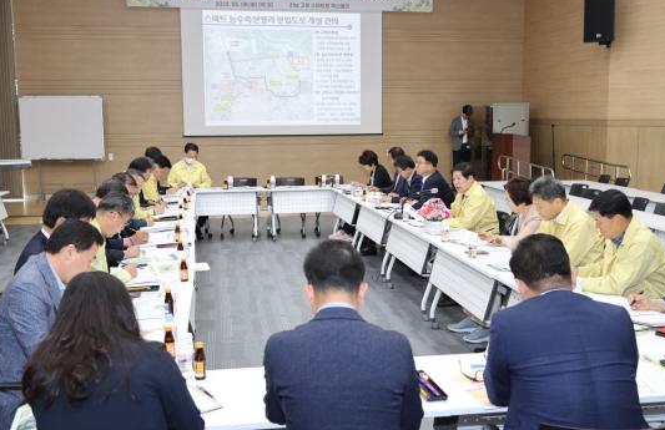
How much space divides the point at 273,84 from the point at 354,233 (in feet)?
14.0

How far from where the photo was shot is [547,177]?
4.66 m

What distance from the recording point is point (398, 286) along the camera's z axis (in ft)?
22.7

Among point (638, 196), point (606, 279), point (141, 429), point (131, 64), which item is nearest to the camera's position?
point (141, 429)

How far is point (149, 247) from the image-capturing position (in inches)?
205

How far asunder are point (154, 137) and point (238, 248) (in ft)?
13.3

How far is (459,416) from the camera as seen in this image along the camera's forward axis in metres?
2.50

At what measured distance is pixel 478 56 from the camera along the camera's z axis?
43.0 ft

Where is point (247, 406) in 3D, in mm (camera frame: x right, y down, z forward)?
(-305, 690, 2427)

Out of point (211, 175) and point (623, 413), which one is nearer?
point (623, 413)

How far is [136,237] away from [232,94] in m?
6.86

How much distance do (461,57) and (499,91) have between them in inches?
40.3

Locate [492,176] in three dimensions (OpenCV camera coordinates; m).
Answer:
(2.99, -0.72, 12.71)

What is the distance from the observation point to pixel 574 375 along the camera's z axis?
2029 millimetres

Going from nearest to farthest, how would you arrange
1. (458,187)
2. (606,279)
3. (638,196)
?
(606,279)
(458,187)
(638,196)

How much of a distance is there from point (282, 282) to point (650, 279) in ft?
13.1

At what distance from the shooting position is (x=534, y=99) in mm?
12891

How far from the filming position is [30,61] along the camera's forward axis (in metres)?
11.5

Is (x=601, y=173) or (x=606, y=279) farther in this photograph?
(x=601, y=173)

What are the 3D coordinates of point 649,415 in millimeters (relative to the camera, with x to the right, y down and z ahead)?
(1200, 760, 2575)

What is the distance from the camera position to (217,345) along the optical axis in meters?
5.09

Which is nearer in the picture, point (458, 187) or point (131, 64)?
point (458, 187)

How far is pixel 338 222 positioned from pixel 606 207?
6.51 meters
